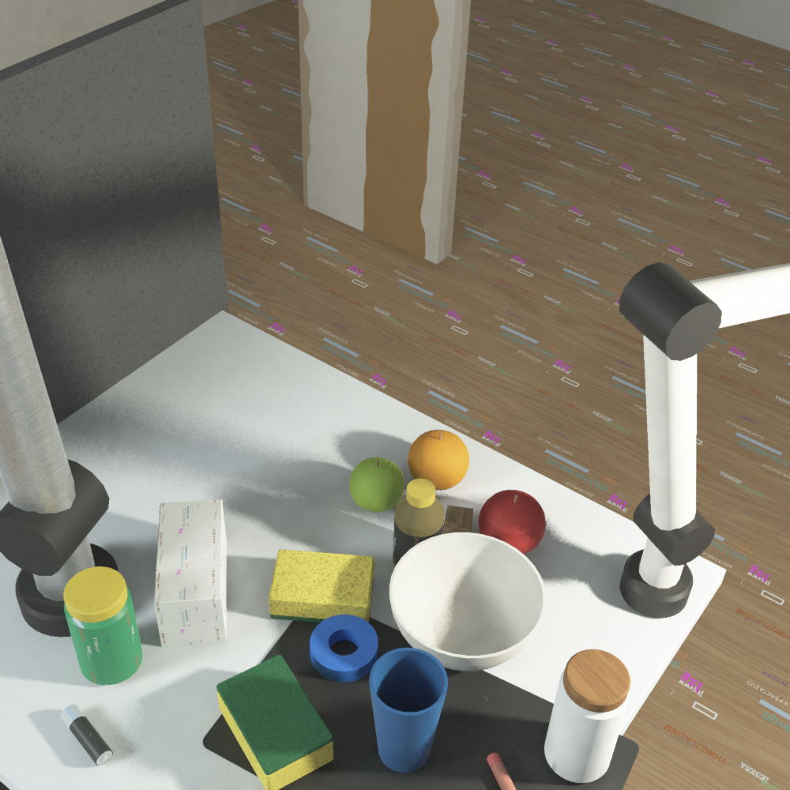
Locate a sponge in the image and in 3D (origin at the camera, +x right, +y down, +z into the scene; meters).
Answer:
[275, 723], at (-0.111, 0.304, 1.017)

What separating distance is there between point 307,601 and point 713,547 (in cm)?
130.1

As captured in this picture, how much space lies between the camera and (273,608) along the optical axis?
1140 mm

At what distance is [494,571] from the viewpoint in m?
1.168

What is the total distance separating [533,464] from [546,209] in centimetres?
102.4

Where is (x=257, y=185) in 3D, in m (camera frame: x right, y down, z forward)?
(-0.398, -0.605, 3.170)

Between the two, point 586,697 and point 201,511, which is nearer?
point 586,697

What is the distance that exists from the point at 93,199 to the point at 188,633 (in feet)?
1.653

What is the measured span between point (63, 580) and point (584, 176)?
2.486 m

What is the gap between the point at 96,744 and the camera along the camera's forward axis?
3.349ft

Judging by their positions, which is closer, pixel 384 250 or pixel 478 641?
pixel 478 641

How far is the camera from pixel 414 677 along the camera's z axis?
1.013 metres

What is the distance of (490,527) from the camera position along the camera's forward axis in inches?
47.00

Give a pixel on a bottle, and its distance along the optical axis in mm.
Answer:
(416, 517), 1148 mm

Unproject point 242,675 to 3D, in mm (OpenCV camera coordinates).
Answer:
(-146, 269, 1054)

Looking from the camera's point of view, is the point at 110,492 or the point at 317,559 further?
the point at 110,492

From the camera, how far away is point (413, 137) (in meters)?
2.712

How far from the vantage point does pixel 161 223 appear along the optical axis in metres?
1.364

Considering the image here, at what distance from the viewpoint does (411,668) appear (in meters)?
1.007
